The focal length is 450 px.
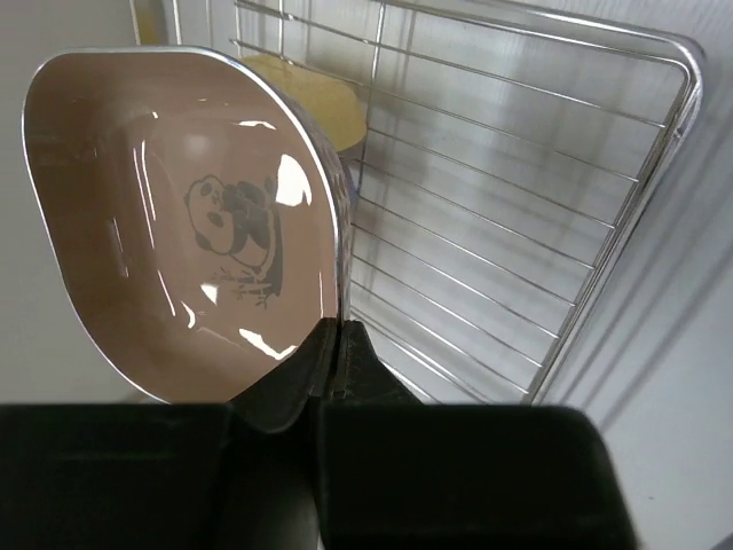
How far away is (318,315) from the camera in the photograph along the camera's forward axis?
7.01 inches

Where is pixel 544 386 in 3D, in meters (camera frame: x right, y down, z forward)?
(0.153, 0.088, 0.366)

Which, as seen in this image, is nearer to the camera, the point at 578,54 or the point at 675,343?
the point at 578,54

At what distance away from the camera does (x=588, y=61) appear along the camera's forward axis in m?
0.257

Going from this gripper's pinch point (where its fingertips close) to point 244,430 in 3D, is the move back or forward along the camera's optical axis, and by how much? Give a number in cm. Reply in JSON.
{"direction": "back", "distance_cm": 10.8}

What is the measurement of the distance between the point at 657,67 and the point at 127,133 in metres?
0.266

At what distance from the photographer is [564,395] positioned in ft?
1.170

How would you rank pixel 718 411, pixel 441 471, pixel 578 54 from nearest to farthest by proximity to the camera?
pixel 441 471
pixel 578 54
pixel 718 411

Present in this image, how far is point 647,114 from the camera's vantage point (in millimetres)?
248

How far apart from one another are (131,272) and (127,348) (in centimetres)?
3.6

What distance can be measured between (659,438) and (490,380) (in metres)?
0.131

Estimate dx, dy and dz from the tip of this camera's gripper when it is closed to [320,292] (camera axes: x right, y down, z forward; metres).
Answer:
(-0.009, -0.012, 0.025)

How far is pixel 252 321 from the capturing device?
0.661 ft

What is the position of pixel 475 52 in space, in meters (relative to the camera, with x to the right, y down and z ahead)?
(0.079, -0.152, 0.299)

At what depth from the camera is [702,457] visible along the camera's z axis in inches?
11.84

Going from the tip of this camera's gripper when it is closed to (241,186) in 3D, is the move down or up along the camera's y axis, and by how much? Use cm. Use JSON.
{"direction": "up", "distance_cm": 5.3}

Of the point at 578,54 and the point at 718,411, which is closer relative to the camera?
the point at 578,54

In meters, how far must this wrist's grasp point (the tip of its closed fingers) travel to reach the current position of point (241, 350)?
0.077

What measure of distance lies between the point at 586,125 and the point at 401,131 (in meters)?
0.142

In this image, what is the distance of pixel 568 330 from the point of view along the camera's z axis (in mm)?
332

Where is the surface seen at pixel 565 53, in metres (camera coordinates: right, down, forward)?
(0.123, -0.134, 0.264)

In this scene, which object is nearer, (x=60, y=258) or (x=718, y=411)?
(x=60, y=258)

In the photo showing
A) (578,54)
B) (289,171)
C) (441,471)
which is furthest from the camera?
(578,54)

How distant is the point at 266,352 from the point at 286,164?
85 millimetres

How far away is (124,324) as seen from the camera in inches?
8.25

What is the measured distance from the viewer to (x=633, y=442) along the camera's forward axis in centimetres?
33.0

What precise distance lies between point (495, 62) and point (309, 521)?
0.301 metres
